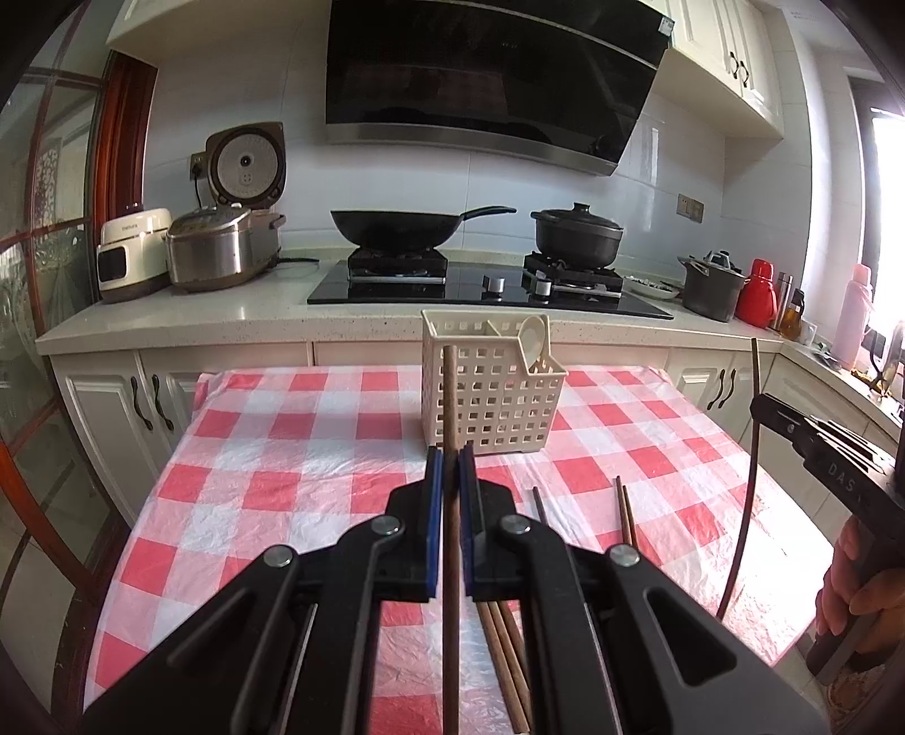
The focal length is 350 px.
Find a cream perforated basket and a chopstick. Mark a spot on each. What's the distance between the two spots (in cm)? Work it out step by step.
Cream perforated basket: at (507, 404), depth ≈ 36.7 cm
Chopstick: at (629, 534), depth ≈ 28.8 cm
Difference across the image ≈ 17.3 cm
Depth difference = 36.7 − 28.8 = 7.9 cm
Straight-line distance = √(difference across the image² + depth difference²) = √(17.3² + 7.9²) = 19.0 cm
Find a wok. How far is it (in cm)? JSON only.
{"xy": [369, 228], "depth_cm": 67.8}
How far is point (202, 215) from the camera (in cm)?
57.8
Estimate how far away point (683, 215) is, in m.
1.153
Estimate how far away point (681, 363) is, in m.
0.723
